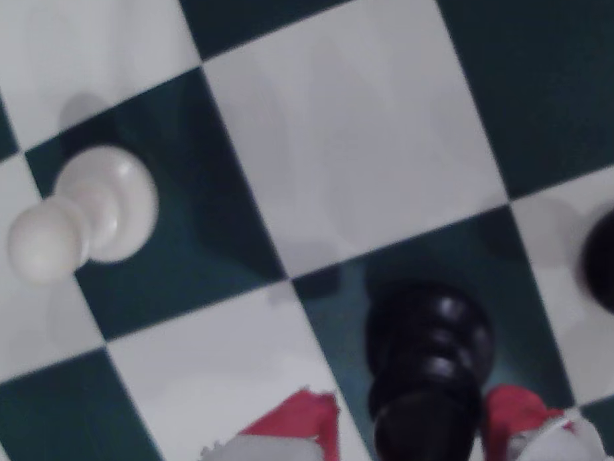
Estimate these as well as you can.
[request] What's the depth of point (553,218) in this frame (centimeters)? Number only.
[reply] 12
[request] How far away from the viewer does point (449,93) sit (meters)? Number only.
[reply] 0.12
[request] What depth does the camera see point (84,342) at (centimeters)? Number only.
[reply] 14
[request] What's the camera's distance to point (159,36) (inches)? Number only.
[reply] 5
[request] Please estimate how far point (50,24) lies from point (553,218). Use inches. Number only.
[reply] 3
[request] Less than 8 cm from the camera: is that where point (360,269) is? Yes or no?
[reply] No.
